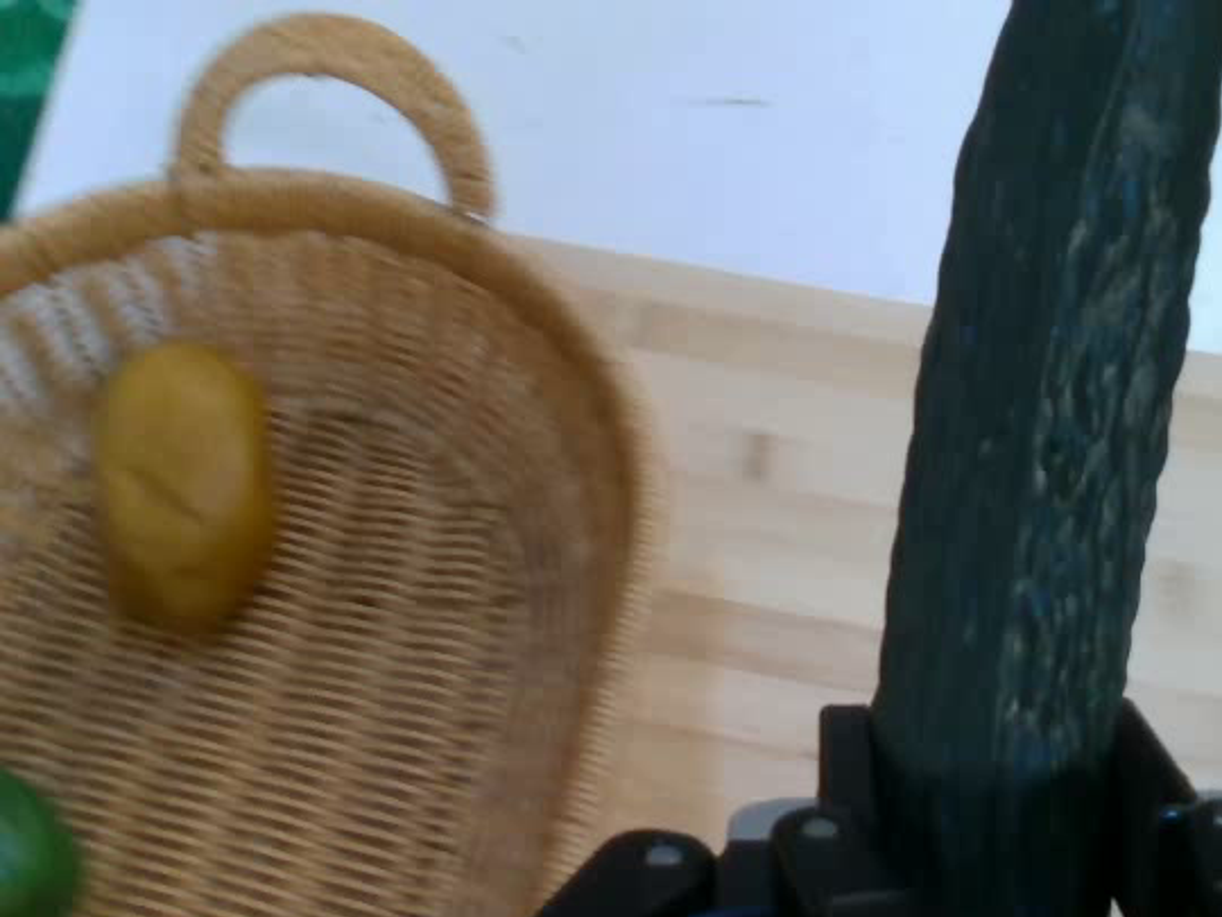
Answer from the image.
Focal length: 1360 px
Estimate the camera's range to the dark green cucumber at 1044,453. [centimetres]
15.2 centimetres
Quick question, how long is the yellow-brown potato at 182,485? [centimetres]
9.0 centimetres
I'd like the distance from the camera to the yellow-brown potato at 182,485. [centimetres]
40.8 centimetres
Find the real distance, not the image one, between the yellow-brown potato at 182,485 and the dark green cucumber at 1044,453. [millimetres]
322 millimetres
